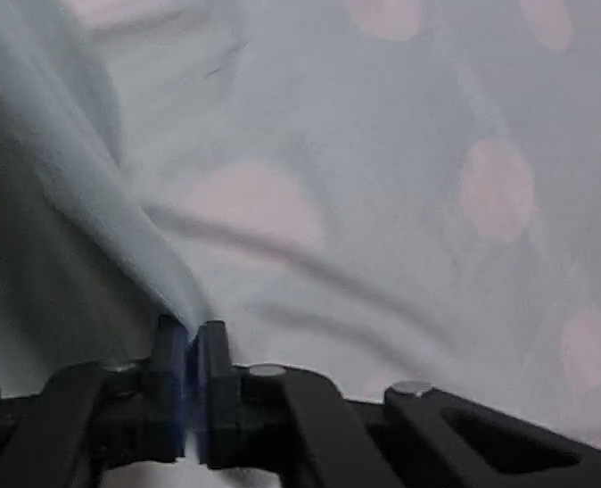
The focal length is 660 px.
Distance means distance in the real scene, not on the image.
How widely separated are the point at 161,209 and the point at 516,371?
0.255 metres

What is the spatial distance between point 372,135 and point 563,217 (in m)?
0.186

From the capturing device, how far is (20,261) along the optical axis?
25.4 cm

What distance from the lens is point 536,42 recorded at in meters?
0.477

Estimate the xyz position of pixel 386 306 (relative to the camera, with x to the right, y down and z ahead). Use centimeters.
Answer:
(4.7, 3.4, 35.8)

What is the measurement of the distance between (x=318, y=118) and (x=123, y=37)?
0.365 ft

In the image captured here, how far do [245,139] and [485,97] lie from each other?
192mm

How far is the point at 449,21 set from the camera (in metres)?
0.421

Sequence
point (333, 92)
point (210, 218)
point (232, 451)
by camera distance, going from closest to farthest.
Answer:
1. point (232, 451)
2. point (210, 218)
3. point (333, 92)

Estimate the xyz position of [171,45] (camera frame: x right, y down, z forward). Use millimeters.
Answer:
(-61, -95, 305)

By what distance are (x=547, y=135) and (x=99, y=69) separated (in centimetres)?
32.9

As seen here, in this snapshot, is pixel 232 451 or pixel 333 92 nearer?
pixel 232 451

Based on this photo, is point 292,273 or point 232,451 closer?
point 232,451

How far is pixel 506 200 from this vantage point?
0.426m

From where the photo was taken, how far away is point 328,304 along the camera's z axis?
0.338 m

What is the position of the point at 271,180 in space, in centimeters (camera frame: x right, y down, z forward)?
(-1.4, -3.1, 32.7)

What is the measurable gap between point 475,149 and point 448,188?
0.040m

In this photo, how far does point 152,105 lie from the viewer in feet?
0.975

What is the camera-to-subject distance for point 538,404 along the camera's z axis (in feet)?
1.392

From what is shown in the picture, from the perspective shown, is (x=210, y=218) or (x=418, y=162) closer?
(x=210, y=218)

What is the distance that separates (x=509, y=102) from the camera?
1.454 feet

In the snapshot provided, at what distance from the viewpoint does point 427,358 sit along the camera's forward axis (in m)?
0.370

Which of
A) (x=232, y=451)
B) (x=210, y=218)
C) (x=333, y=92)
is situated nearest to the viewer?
(x=232, y=451)
